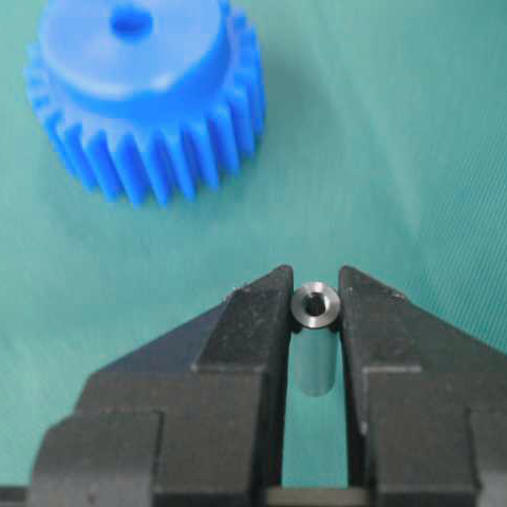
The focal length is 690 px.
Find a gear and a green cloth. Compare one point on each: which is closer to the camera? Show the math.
Gear: at (146, 92), depth ~ 20.8 cm
Green cloth: at (458, 148), depth ~ 25.2 cm
Depths: 20.8 < 25.2
Closer to the camera: gear
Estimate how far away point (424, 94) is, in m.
0.264
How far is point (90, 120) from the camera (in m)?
0.219
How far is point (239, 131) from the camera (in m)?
0.237
